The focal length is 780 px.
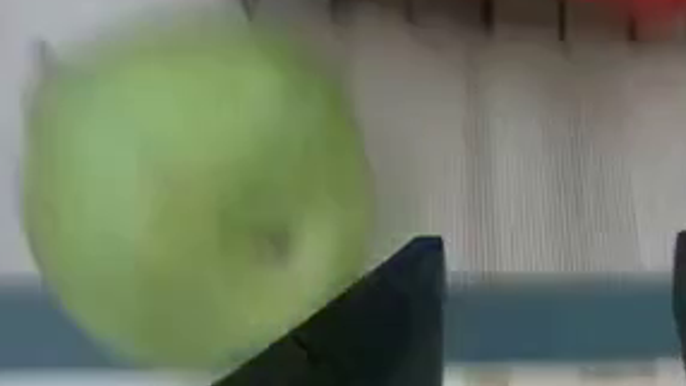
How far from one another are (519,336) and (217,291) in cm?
9.7

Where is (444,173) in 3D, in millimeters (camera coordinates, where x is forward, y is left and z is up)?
(239, -32, 6)

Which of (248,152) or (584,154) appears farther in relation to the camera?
(584,154)

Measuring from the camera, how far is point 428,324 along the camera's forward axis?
8.8cm

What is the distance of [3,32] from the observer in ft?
0.836

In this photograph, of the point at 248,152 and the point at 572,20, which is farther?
the point at 572,20

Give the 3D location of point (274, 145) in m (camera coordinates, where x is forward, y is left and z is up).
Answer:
(0.167, 0.013, 0.010)

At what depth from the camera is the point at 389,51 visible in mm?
253

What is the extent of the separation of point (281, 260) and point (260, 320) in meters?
0.013

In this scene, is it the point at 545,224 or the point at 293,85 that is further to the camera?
the point at 545,224

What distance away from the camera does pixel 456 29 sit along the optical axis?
0.254 m

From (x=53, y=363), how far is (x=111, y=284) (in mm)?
70

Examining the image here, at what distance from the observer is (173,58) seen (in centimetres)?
17.4

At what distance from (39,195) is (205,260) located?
3.7 centimetres

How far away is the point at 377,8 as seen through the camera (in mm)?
253

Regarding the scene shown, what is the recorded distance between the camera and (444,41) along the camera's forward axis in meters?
0.254

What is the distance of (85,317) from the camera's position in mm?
167

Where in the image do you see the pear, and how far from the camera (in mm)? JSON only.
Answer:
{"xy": [193, 193], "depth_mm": 163}
